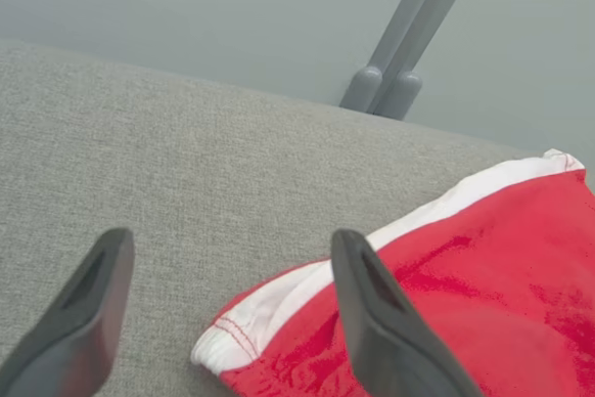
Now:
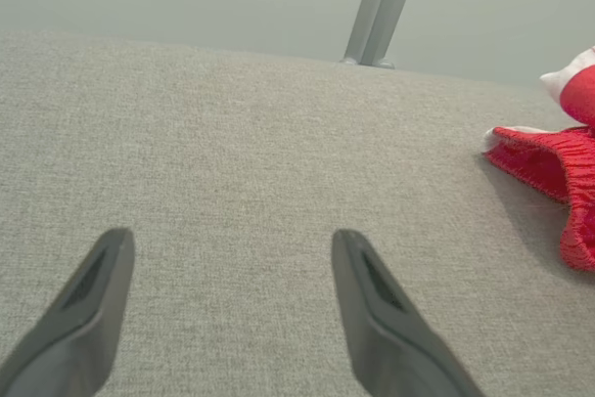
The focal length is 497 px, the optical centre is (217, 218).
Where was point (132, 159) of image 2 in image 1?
hidden
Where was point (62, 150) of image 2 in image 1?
out of view
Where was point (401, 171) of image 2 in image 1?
hidden
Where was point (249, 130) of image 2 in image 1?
[244, 281]
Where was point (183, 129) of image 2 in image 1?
[151, 277]
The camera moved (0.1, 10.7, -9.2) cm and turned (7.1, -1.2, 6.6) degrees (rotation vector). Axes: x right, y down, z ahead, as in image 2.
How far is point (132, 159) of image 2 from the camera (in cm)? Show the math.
Match in image 1: hidden, so can't triangulate
Depth by eye ≈ 27.0 cm
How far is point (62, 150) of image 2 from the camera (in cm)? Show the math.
Match in image 1: out of view, so can't triangulate
Depth by eye ≈ 26.8 cm
